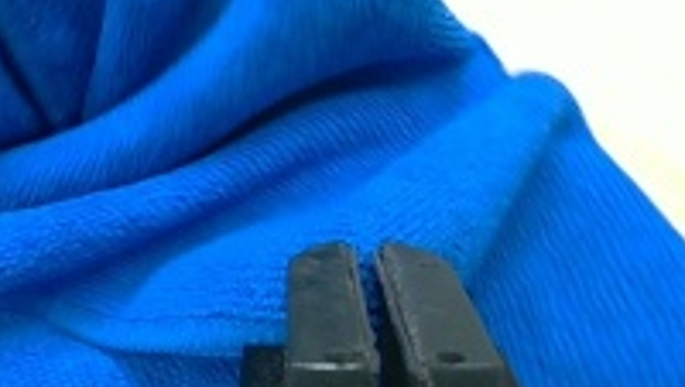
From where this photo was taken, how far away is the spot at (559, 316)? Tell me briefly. Approximately 14 cm.
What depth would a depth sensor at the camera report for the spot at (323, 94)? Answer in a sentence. The camera is 17 cm from the spot at (323, 94).
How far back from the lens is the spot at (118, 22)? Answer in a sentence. The spot at (118, 22) sits about 16 cm away.
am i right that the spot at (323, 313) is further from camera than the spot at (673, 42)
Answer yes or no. No
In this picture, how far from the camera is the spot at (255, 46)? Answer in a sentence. That's 16 cm.
